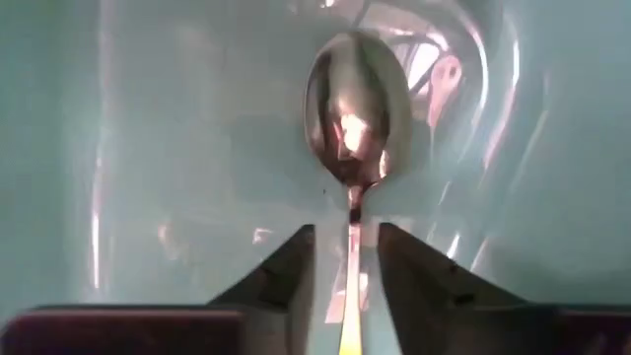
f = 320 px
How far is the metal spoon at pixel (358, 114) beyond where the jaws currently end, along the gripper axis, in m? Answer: 0.010
